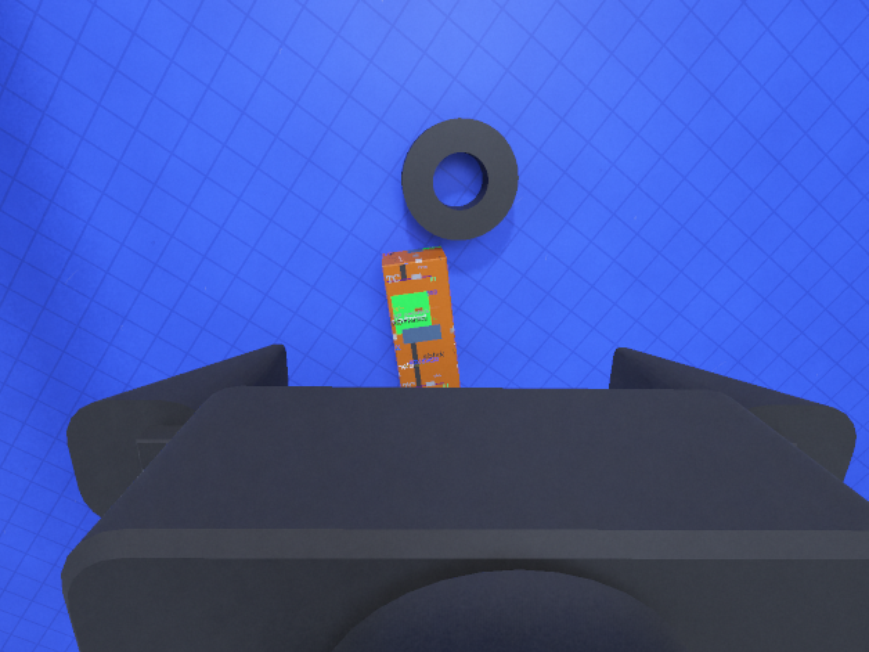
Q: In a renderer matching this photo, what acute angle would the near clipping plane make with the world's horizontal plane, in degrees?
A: Approx. 21°
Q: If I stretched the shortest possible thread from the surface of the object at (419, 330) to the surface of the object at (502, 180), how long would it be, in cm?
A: Approx. 0.8 centimetres
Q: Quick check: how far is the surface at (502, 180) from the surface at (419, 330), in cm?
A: Approx. 9.9 centimetres
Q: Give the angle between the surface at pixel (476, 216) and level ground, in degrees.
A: Approx. 0°
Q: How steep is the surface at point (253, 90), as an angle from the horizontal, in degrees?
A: Approx. 0°
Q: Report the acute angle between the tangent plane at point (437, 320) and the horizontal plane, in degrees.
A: Approx. 0°
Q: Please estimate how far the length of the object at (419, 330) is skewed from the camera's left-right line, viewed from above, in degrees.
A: Approx. 83°
